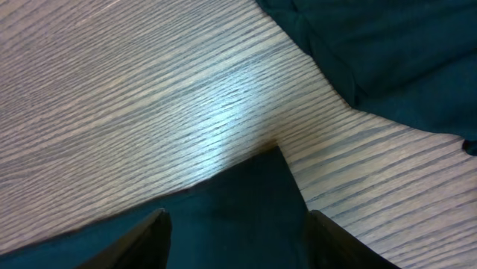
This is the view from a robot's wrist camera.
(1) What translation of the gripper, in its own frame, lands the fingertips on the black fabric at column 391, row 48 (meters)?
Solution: 0.106 m to the right, 0.056 m up and 0.102 m forward
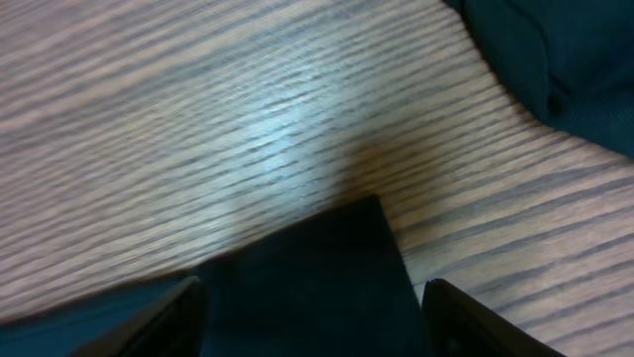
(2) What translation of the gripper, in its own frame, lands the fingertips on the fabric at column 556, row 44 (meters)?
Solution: 0.078 m to the right, 0.068 m up and 0.041 m forward
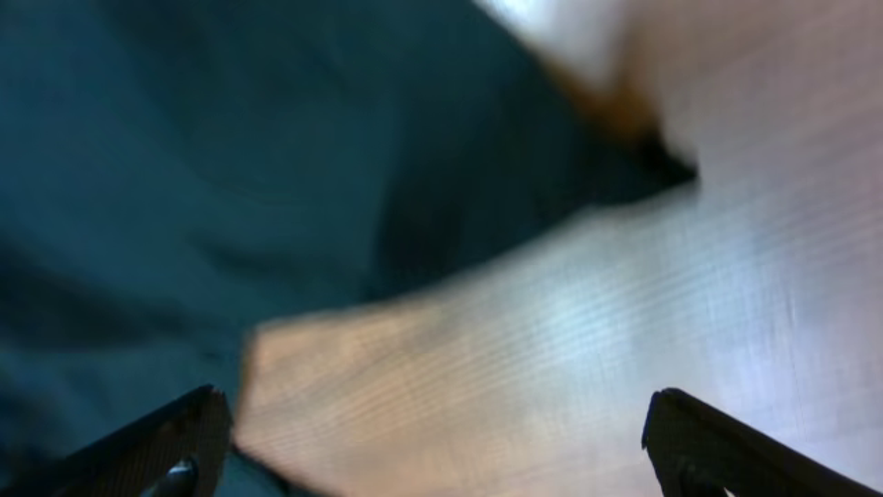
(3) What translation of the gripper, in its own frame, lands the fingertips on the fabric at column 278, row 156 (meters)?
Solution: 0.057 m to the left, 0.034 m up and 0.086 m forward
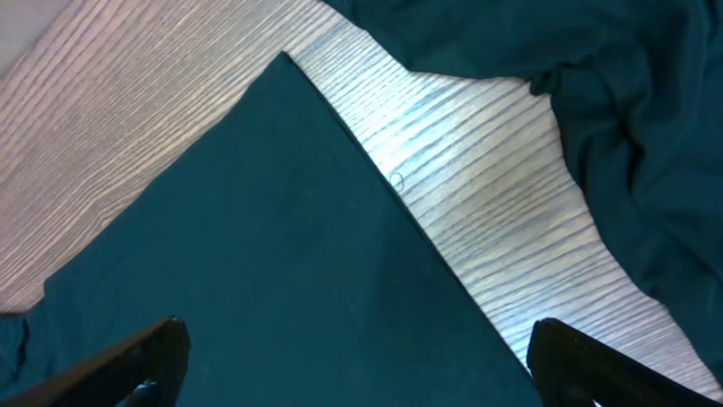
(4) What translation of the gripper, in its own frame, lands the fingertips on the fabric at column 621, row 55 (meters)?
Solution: 0.158 m to the right, 0.061 m up and 0.165 m forward
